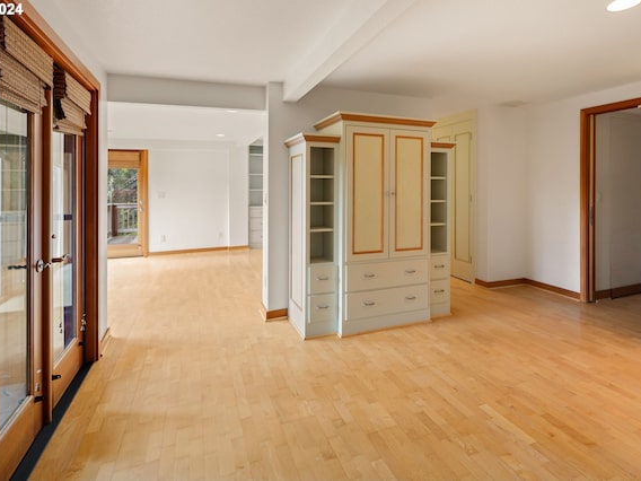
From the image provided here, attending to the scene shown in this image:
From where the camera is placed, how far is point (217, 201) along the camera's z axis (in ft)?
30.2

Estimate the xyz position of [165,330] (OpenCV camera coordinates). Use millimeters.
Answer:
(-1498, 869, 4015)

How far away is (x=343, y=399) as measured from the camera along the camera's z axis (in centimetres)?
259

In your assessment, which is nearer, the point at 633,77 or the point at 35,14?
the point at 35,14

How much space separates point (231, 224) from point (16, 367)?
24.0 feet

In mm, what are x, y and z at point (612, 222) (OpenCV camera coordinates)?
(3598, -215, 4946)

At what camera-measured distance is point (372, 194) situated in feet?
12.5

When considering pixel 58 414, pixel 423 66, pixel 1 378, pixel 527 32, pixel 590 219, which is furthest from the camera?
pixel 590 219

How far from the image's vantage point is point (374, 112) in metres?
4.52

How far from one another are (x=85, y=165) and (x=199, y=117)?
3.20 metres

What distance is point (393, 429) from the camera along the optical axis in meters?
2.23

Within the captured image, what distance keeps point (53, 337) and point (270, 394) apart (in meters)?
1.38

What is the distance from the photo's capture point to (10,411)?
198cm

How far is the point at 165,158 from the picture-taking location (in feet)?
28.6

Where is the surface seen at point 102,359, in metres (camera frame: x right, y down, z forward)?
(-1.71, 0.93, 3.27)

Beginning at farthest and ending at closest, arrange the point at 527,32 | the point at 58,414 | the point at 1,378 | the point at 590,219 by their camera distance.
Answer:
1. the point at 590,219
2. the point at 527,32
3. the point at 58,414
4. the point at 1,378

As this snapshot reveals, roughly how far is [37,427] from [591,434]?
2945mm

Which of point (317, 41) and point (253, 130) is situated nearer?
point (317, 41)

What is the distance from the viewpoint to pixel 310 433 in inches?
87.6

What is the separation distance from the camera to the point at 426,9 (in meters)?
2.54

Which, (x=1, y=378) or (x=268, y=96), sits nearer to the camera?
(x=1, y=378)

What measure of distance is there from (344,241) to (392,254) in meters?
0.51

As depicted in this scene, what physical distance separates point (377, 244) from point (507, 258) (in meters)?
2.73
